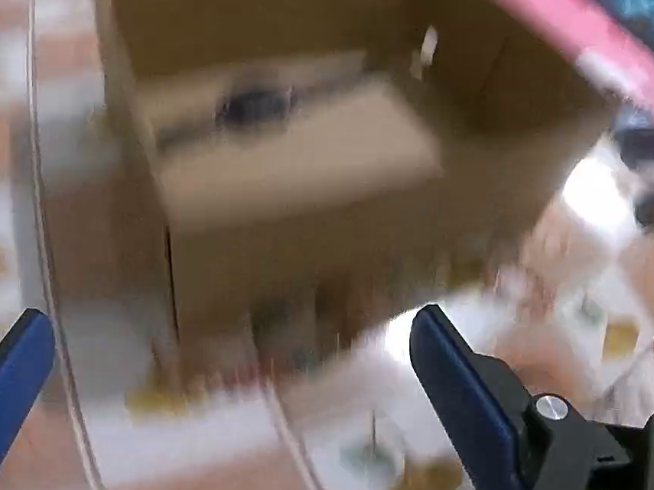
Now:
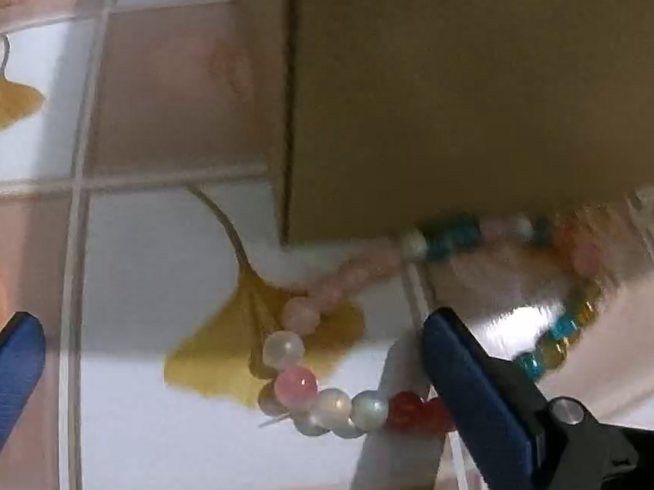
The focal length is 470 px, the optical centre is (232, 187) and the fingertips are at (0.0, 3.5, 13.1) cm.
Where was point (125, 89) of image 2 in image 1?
[67, 248]
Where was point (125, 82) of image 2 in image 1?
[66, 242]
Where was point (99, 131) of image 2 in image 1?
[54, 280]
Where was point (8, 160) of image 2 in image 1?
[0, 304]
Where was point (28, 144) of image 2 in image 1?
[13, 296]
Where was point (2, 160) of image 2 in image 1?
out of view
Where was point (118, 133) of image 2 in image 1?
[67, 281]
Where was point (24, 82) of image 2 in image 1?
out of view
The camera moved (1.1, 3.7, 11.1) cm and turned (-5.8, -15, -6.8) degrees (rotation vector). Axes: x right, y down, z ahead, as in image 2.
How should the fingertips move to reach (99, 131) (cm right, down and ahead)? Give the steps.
In image 1: (54, 280)
Lens distortion: too large to triangulate
Depth ≈ 15.8 cm
Right of the camera ≈ -4.7 cm
Down from the camera ≈ -1.9 cm
From the fingertips = (right, down, depth) - fingertips = (-4.7, -1.9, 15.8) - (0.0, 3.5, 13.1) = (-4.7, -5.4, 2.7) cm
Between the fingers? no
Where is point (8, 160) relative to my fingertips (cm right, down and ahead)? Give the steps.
In image 1: (0, 304)
Lens distortion: too large to triangulate
Depth ≈ 15.3 cm
Right of the camera ≈ -8.0 cm
Down from the camera ≈ -0.9 cm
From the fingertips = (right, down, depth) - fingertips = (-8.0, -0.9, 15.3) - (0.0, 3.5, 13.1) = (-8.0, -4.4, 2.2) cm
Between the fingers? no
